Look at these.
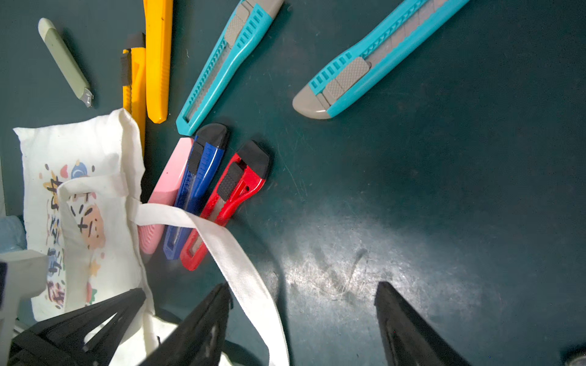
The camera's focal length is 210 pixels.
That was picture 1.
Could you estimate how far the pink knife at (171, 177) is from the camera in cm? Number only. 23.2
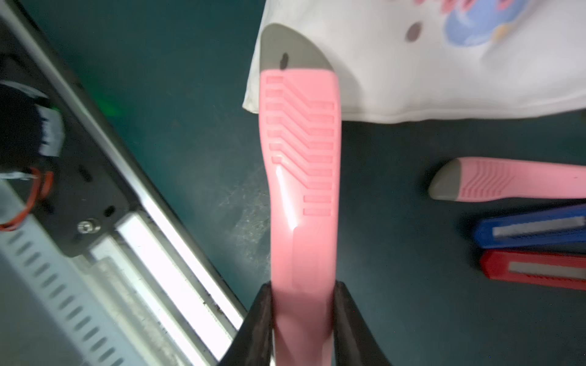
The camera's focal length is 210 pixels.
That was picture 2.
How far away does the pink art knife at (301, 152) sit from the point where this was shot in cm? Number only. 7.7
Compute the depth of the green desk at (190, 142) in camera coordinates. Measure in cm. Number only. 17.7
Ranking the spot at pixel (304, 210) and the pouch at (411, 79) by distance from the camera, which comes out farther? pouch at (411, 79)
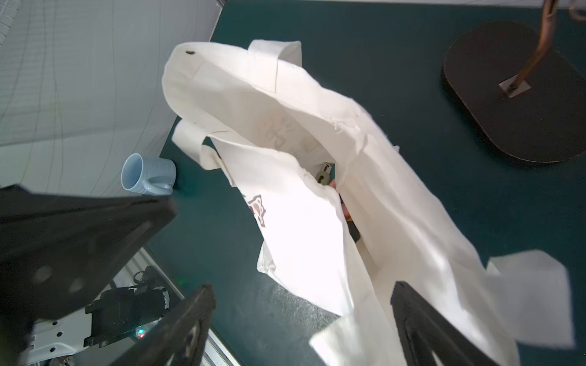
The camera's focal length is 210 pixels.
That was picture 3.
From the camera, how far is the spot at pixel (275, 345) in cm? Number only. 37.3
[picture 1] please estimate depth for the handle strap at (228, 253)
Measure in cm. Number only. 17.9
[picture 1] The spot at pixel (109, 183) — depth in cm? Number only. 25.1
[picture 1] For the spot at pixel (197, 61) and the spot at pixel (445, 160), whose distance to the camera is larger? spot at pixel (197, 61)
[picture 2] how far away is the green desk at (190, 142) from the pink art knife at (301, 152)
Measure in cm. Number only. 13.8
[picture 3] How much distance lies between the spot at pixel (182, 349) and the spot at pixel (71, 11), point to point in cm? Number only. 66.2
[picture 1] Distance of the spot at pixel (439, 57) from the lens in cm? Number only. 13.9
